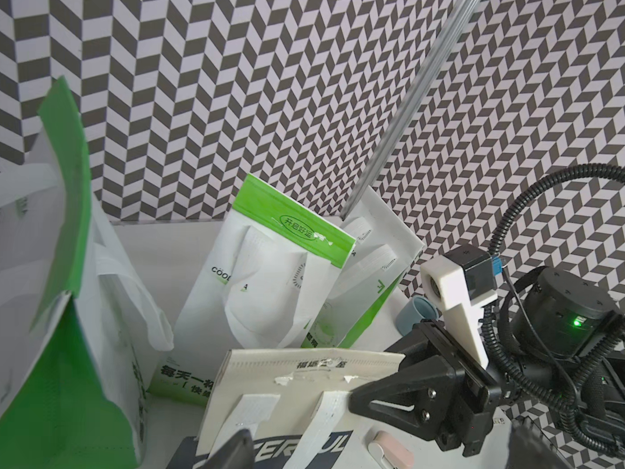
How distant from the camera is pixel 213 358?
0.336 metres

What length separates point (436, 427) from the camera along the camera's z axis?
0.691ft

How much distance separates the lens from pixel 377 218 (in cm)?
41.5

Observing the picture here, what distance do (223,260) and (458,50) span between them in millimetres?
692

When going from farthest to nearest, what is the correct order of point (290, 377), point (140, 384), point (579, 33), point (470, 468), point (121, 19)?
point (579, 33)
point (470, 468)
point (121, 19)
point (140, 384)
point (290, 377)

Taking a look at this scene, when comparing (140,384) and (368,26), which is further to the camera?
(368,26)

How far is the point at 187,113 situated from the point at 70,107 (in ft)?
0.897

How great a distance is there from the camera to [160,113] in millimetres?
488

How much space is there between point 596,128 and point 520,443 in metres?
0.682

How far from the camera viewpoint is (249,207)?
287 mm

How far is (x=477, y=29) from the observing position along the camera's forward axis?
0.636 m

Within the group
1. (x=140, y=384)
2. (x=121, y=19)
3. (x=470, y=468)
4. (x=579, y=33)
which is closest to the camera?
(x=140, y=384)

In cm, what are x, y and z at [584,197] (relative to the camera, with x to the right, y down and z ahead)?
(53.3, -7.1, 51.1)

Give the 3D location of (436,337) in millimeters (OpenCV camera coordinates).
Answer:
(106, 82, 232)

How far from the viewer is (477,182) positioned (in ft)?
2.151

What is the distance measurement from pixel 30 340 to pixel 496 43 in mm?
806

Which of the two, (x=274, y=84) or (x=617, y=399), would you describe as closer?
(x=617, y=399)

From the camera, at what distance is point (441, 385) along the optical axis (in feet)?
0.652

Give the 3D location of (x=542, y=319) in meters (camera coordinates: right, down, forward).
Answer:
(0.183, 0.063, 0.205)

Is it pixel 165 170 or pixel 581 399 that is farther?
pixel 165 170

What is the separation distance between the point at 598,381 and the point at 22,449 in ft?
1.464

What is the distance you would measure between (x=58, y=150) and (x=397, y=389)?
285mm

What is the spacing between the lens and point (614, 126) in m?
0.477
